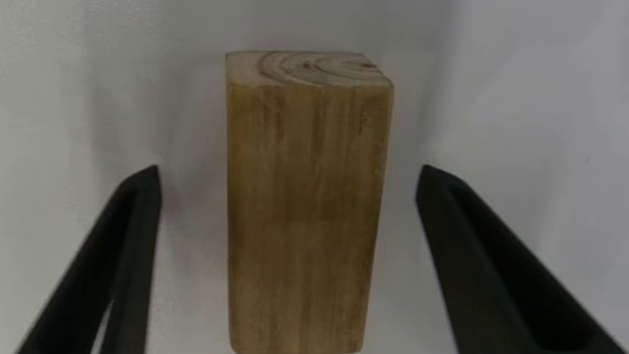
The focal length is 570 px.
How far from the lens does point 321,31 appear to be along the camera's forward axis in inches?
4.62

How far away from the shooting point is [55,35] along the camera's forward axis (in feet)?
0.357

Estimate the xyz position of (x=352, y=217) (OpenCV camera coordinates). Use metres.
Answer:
(0.007, 0.008, 0.112)

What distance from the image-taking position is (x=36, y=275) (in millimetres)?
129

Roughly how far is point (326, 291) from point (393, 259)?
0.101 ft

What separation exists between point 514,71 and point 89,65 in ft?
0.295

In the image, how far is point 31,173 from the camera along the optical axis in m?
0.119

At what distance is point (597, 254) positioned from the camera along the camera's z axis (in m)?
0.153

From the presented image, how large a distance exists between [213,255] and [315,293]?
0.031 metres

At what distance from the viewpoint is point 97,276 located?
96 mm

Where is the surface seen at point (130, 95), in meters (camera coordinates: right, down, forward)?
(-0.039, -0.017, 0.116)

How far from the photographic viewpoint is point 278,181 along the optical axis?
107 millimetres

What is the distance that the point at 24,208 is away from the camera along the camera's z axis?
12.2cm

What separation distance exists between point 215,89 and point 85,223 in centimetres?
4.4

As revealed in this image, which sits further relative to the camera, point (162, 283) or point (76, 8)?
point (162, 283)

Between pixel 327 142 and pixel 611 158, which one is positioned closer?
pixel 327 142

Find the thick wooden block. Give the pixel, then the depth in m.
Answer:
[307,202], 0.109 m
